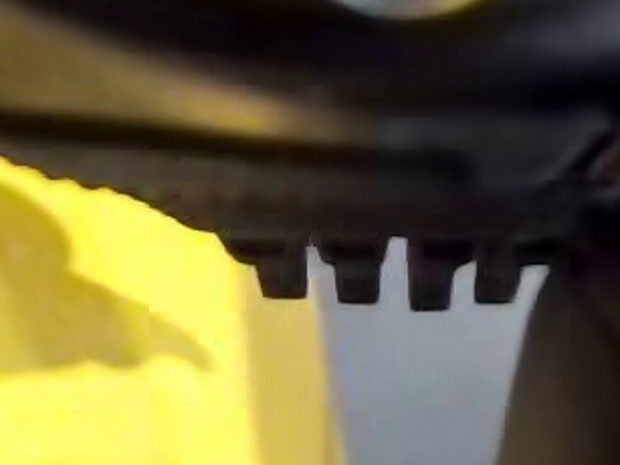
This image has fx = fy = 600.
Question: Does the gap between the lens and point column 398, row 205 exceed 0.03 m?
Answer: Yes.

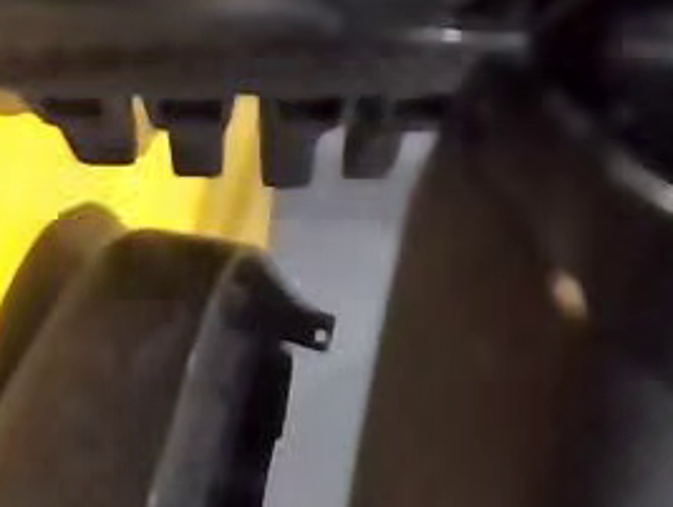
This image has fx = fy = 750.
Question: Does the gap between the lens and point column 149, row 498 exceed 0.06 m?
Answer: Yes.

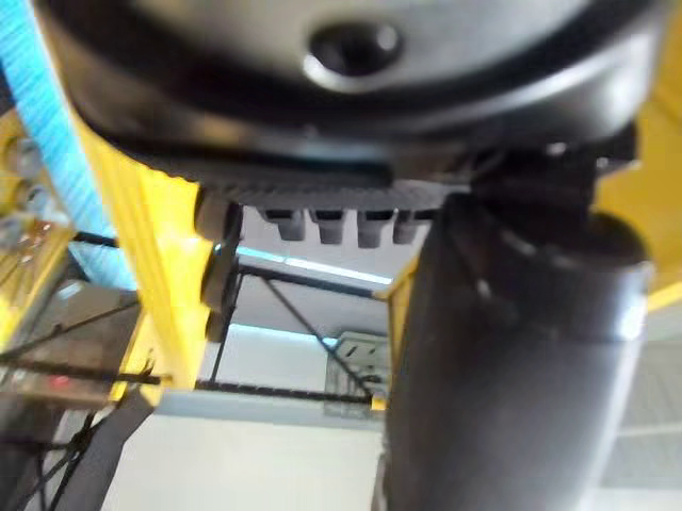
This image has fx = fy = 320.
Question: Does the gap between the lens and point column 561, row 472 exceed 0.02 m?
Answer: Yes.

